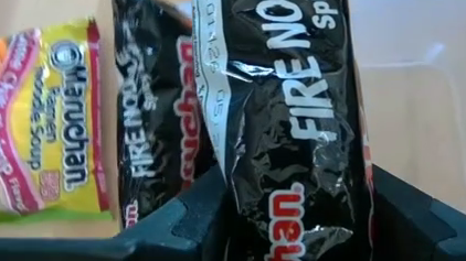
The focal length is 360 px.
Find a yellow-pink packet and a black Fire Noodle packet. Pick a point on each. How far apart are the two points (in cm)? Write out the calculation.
Yellow-pink packet: pixel (17, 127), depth ~ 22.3 cm
Black Fire Noodle packet: pixel (271, 90), depth ~ 7.4 cm
Difference in the image plane ~ 15.5 cm
Depth difference = 22.3 - 7.4 = 14.9 cm
Distance = sqrt(difference in the image plane**2 + depth difference**2) = sqrt(15.5**2 + 14.9**2) = 21.5 cm
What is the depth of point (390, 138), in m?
0.233
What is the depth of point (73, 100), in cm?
23.1
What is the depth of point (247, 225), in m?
0.071
